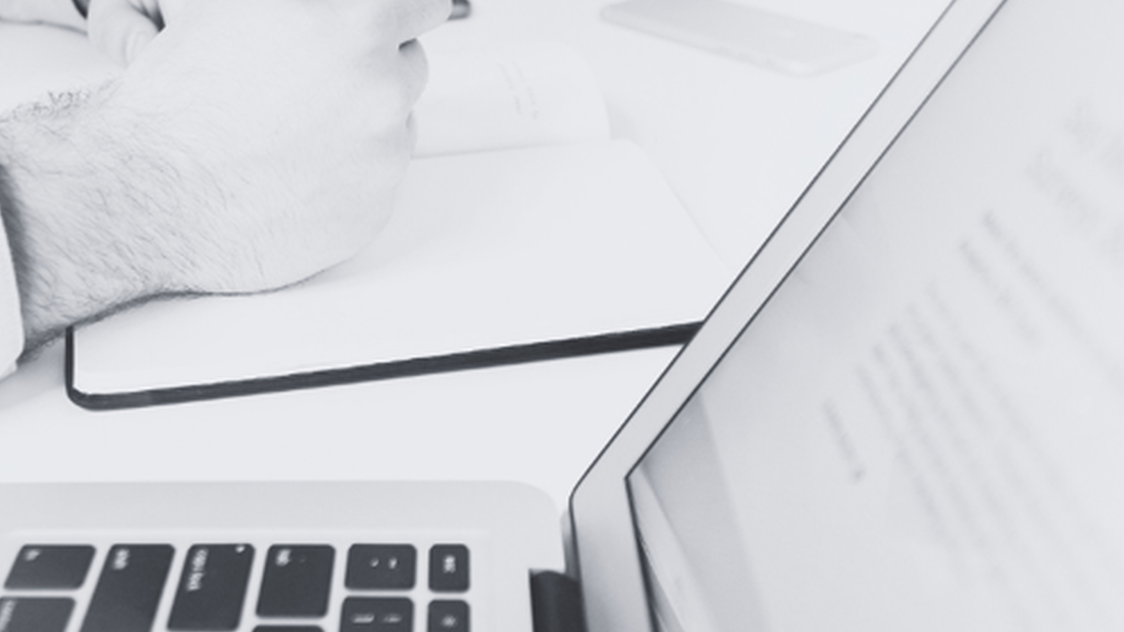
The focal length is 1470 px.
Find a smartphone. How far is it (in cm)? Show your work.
Pixel: (742, 32)
Edges: (601, 10), (869, 55)
Apparent size = √((869 - 601)² + (55 - 10)²) = 272 px
Real size ≈ 11.0 cm
Depth = focal length × real size / apparent size = 1470 × 11.0 / 272 = 59.4 cm
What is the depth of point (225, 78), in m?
0.41
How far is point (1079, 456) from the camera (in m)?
0.21
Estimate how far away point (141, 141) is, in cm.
41.0
